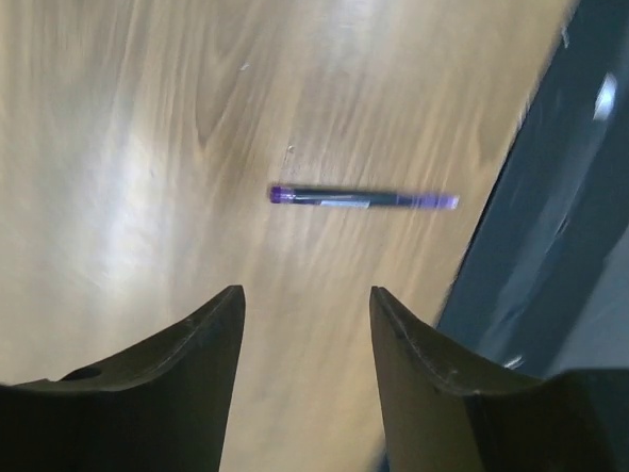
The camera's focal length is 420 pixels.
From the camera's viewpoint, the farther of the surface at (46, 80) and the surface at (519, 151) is the surface at (519, 151).
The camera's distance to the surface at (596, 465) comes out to 31 mm.
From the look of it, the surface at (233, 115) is 225 mm from the camera.
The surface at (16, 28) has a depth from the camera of 194 mm.
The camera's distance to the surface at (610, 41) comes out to 254 mm.
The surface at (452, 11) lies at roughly 230 mm from the camera.
